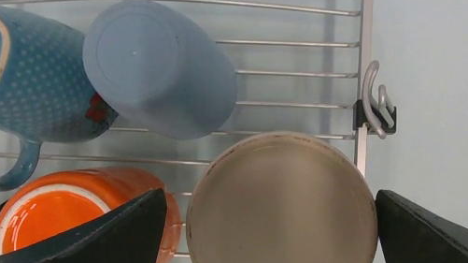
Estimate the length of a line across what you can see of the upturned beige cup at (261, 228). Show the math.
Physical size ≈ 7.3 cm
Endpoints: (186, 228), (376, 228)
Size in the image = 376 − 186 = 190 px
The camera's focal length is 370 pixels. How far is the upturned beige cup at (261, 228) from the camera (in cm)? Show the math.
Distance from the camera = focal length × physical size / size in the image = 370 × 7.3 / 190 = 14.2 cm
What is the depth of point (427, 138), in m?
0.32
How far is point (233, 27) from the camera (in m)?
0.32
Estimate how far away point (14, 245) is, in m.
0.20
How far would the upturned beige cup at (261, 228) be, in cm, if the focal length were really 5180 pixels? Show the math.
Distance from the camera = focal length × physical size / size in the image = 5180 × 7.3 / 190 = 199.0 cm
